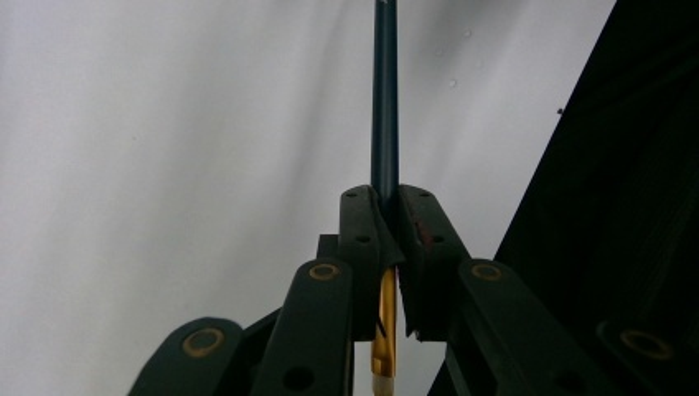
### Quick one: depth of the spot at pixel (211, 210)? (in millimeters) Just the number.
168

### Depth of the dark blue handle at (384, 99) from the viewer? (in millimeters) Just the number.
87

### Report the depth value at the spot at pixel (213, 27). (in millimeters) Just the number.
153

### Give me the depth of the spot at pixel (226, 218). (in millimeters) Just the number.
169

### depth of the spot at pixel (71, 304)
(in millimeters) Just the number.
171

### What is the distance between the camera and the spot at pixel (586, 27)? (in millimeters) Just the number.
165

